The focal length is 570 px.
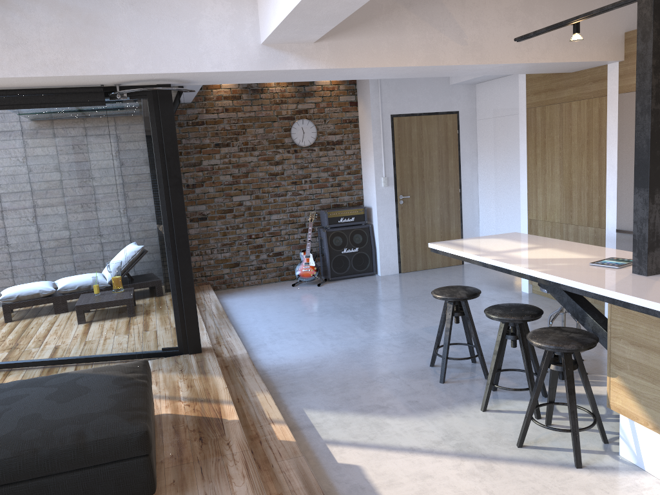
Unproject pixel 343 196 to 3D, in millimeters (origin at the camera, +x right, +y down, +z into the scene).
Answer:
(183, -824, 7928)

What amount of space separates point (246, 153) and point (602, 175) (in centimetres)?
428

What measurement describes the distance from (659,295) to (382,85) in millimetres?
5371

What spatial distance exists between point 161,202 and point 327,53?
5.37 ft

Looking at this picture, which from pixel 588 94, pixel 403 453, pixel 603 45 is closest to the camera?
pixel 403 453

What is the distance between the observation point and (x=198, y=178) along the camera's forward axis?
288 inches

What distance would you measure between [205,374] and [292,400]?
0.64 meters

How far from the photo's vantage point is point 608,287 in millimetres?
2864

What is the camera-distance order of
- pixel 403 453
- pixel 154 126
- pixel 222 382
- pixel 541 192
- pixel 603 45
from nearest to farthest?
1. pixel 403 453
2. pixel 222 382
3. pixel 154 126
4. pixel 603 45
5. pixel 541 192

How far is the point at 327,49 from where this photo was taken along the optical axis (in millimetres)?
3959

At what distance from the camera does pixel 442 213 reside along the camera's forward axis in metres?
7.90

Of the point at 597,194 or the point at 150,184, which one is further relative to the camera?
the point at 597,194

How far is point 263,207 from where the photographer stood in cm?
761

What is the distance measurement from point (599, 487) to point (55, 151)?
411 cm

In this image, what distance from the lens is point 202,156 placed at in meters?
7.28

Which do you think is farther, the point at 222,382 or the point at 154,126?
the point at 154,126

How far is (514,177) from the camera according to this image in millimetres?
7215

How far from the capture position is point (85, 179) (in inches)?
169

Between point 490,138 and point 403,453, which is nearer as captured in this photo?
point 403,453

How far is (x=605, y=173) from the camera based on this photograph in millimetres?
5052

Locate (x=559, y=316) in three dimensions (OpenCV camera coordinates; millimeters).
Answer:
(2184, 569, 5433)

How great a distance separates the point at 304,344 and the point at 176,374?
4.55ft

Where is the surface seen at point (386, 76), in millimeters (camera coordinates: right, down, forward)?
(455, -1451, 4611)
